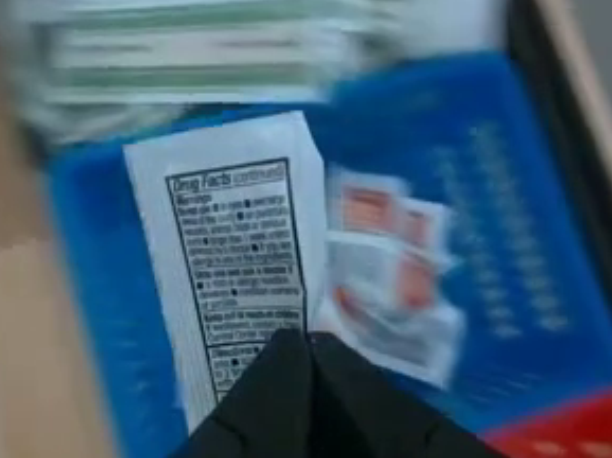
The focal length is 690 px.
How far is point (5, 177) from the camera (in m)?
0.255
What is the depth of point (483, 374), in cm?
24.9
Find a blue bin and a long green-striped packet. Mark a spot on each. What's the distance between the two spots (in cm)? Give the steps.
Blue bin: pixel (430, 121), depth ≈ 25.0 cm
Long green-striped packet: pixel (242, 49), depth ≈ 21.3 cm
Gap in the image plane ≈ 7.0 cm
Depth gap = 25.0 − 21.3 = 3.7 cm
Total distance = √(gap in the image plane² + depth gap²) = √(7.0² + 3.7²) = 7.9 cm
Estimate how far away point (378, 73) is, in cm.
21.9
